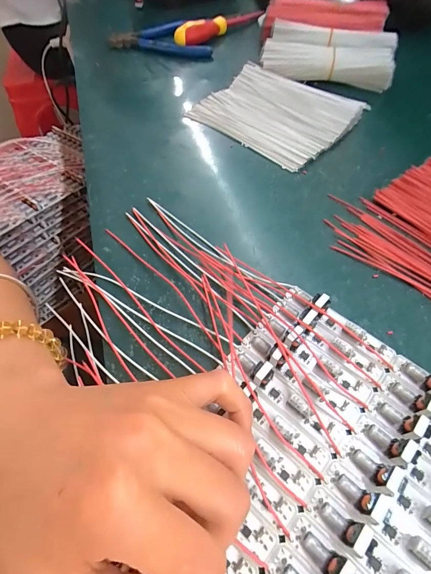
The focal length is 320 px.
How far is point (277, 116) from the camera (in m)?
0.336
